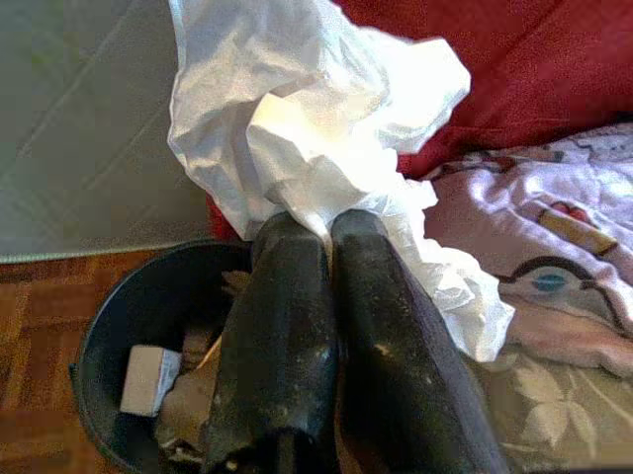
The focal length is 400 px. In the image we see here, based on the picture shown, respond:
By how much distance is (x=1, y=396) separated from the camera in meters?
0.69

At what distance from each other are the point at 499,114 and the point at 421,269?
278mm

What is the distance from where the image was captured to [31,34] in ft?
1.42

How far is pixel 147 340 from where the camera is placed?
0.53m

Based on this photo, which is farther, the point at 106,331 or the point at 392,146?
the point at 106,331

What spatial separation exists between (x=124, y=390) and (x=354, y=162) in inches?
20.55

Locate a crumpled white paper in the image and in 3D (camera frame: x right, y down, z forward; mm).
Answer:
(316,118), at (0, -25, 88)

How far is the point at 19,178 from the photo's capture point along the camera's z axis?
1.953ft

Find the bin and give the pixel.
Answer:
(148, 315)

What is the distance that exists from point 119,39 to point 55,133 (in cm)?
17.9

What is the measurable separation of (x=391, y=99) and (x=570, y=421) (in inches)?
10.75

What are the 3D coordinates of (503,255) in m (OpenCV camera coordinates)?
(0.145, 0.018, 0.311)

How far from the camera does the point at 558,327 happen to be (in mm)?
274

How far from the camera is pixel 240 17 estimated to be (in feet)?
0.30

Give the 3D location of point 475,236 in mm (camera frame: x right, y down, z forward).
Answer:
(132, 3, 335)

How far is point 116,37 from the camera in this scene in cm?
44.5

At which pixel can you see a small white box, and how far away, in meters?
[148, 380], 0.497 meters

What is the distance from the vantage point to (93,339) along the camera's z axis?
0.45 metres

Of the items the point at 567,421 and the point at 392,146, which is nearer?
the point at 392,146

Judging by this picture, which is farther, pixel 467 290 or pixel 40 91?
pixel 40 91
